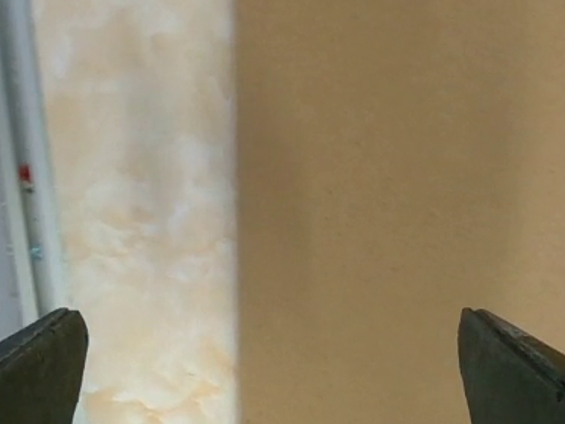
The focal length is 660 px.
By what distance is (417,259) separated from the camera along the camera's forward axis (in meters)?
0.251

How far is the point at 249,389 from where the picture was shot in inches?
10.72

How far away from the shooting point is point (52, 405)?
122mm

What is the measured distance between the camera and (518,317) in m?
0.246

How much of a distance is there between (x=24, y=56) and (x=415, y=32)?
0.573 ft

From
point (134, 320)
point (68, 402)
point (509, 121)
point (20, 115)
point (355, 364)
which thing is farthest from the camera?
point (20, 115)

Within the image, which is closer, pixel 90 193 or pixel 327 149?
pixel 327 149

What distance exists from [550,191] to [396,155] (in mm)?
57

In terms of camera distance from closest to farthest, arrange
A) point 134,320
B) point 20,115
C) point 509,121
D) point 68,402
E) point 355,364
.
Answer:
point 68,402, point 509,121, point 355,364, point 134,320, point 20,115

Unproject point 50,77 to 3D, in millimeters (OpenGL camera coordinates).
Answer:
(-98, 56, -275)

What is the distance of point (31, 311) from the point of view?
350mm

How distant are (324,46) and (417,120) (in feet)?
0.145

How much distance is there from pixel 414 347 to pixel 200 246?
0.095 metres

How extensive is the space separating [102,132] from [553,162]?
6.97 inches

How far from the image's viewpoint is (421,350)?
10.04 inches

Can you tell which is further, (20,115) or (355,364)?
(20,115)

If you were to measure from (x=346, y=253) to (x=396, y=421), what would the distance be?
71mm

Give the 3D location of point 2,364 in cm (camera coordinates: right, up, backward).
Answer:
(-4.5, -2.4, -10.2)

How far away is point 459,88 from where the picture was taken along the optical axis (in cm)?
24.0

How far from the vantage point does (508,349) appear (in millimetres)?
115

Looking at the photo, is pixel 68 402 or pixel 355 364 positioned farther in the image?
pixel 355 364

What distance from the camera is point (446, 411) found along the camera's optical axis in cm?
25.6

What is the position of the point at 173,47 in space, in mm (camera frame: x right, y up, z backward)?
(-43, 65, -262)
